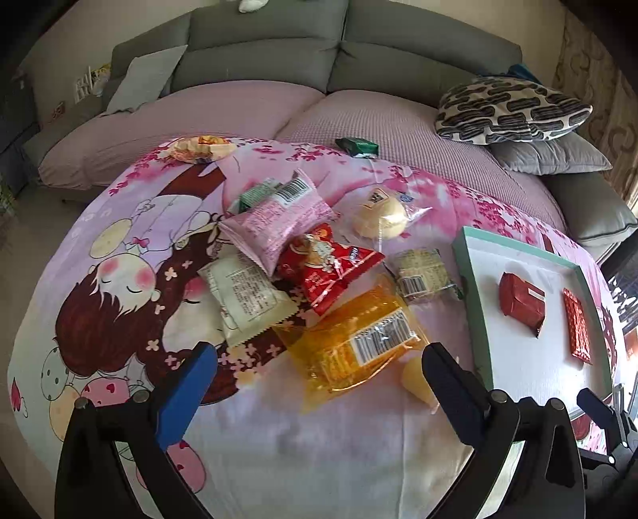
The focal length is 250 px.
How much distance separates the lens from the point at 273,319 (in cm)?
19.6

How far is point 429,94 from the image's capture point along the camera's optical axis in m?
0.638

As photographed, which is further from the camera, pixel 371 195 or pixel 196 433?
pixel 371 195

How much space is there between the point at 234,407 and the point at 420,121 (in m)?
0.646

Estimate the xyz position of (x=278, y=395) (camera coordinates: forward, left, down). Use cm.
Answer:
(16.4, 3.0, 8.9)

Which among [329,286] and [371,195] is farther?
[371,195]

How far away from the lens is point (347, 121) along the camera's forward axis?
1.445ft

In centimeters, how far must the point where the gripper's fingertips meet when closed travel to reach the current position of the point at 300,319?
7.2

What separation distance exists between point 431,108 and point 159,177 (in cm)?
79.7

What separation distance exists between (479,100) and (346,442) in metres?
0.662

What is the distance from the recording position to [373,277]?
0.229 meters

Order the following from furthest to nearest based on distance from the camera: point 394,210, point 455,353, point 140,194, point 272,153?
point 272,153
point 140,194
point 394,210
point 455,353

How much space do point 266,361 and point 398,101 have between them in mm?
815

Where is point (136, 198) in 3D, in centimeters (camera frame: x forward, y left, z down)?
(26.0, 25.2, -10.7)

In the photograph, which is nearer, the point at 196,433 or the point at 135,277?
the point at 196,433

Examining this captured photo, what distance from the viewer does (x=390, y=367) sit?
18.1 cm

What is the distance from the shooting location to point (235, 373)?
171 millimetres

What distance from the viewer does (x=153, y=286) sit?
0.672ft

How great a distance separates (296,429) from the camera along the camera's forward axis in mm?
151

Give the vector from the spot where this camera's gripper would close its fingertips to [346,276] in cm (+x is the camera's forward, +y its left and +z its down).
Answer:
(5.8, -2.2, -3.4)

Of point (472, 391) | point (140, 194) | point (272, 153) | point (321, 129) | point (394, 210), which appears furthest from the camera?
point (321, 129)

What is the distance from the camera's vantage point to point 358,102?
560mm

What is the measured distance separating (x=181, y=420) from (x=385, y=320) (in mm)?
135

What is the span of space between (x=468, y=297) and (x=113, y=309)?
359 millimetres

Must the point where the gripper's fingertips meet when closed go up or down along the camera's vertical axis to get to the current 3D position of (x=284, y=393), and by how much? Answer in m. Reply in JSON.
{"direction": "down", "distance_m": 0.053}

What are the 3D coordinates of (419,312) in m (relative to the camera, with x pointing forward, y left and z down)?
(0.210, -0.093, 0.035)

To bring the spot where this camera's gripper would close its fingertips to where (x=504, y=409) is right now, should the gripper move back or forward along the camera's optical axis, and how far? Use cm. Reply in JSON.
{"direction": "back", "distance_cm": 7.7}
